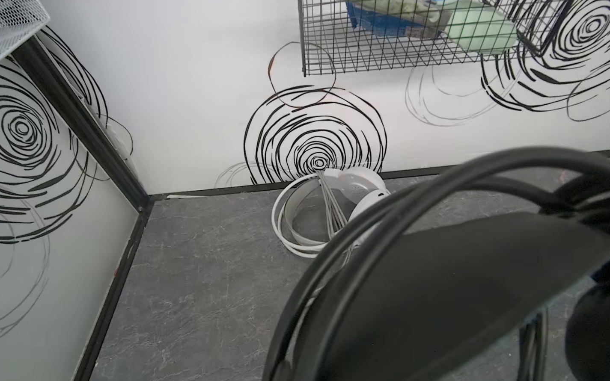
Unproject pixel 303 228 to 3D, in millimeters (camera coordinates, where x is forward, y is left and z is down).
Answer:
(569, 4, 73)

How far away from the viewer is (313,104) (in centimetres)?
57.7

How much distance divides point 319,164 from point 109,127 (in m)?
0.45

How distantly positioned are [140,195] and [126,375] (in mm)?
377

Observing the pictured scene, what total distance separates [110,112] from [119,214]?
0.20 m

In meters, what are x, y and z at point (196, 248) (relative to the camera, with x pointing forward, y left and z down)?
(0.561, 0.216, 0.110)

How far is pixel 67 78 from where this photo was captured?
1.723 feet

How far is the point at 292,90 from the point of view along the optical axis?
1.823 ft

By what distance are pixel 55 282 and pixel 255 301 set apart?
0.33m

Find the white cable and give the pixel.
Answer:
[300, 249]

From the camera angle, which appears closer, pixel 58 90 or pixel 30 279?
pixel 30 279

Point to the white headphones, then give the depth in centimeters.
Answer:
(360, 184), 52.6 centimeters

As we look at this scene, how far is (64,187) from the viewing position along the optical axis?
50.5 cm

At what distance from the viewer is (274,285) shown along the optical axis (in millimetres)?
495

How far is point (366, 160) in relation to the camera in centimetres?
66.5

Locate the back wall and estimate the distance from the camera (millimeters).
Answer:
(183, 82), 535 millimeters

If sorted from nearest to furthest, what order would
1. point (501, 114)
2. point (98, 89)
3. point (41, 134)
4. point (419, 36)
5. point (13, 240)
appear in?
1. point (419, 36)
2. point (13, 240)
3. point (41, 134)
4. point (98, 89)
5. point (501, 114)

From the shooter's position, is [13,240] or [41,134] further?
[41,134]

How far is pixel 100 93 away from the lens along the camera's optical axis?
0.55 metres

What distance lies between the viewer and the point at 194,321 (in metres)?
0.47
